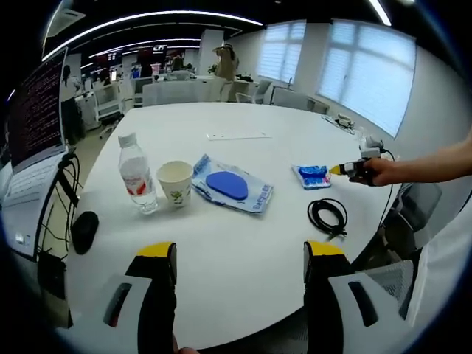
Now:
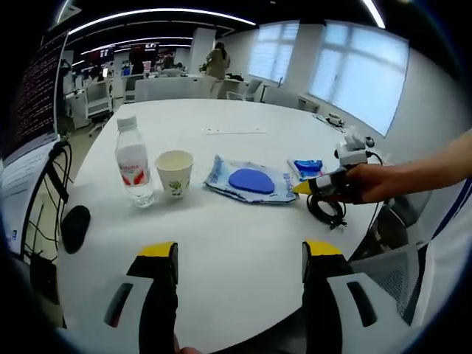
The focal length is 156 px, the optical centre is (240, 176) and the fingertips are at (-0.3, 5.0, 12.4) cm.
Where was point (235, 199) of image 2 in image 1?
[236, 208]
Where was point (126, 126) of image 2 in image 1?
[127, 143]
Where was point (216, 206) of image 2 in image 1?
[217, 214]
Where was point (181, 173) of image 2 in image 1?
[181, 184]
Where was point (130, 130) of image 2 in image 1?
[131, 145]
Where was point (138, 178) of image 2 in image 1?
[140, 189]
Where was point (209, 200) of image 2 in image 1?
[211, 208]
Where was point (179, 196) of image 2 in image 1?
[181, 204]
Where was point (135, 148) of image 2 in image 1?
[137, 161]
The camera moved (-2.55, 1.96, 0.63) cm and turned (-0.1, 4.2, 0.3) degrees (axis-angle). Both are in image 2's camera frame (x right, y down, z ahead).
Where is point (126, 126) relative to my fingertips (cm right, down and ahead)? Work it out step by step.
In image 1: (127, 143)
Lens distortion: noticeable, but triangulation still works here
Corrected for the turn = (127, 143) rotated by (0.1, -4.2, -0.3) degrees = (108, 141)
Disparity in x = 108 - 126 = -18 px
Pixels from centre = 108 - 240 = -132 px
Depth = (focal length * move right - pixels from centre * move ahead) / disparity = (156 * (-2.55) - (-132) * 0.63) / (-18) = (-397.8 - (-83.16)) / (-18) = -314.64 / (-18) = 17.5 cm
Right of the camera ≈ -16.7 cm
Down from the camera ≈ -7.3 cm
Offset = (right, down, depth) - fingertips = (-16.7, -7.3, 17.5) - (-0.3, 5.0, 12.4) = (-16.4, -12.3, 5.1) cm
Would the fingertips close on that exact spot? no
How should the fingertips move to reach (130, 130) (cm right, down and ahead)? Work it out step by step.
In image 1: (131, 145)
Lens distortion: noticeable, but triangulation still works here
Corrected for the turn = (131, 145) rotated by (0.1, -4.2, -0.3) degrees = (113, 144)
Disparity in x = 113 - 130 = -17 px
Pixels from centre = 113 - 240 = -127 px
Depth = (focal length * move right - pixels from centre * move ahead) / disparity = (156 * (-2.55) - (-127) * 0.63) / (-17) = (-397.8 - (-80.01)) / (-17) = -317.79 / (-17) = 18.7 cm
Right of the camera ≈ -16.7 cm
Down from the camera ≈ -7.0 cm
Offset = (right, down, depth) - fingertips = (-16.7, -7.0, 18.7) - (-0.3, 5.0, 12.4) = (-16.4, -12.0, 6.3) cm
Would the fingertips close on that exact spot? no
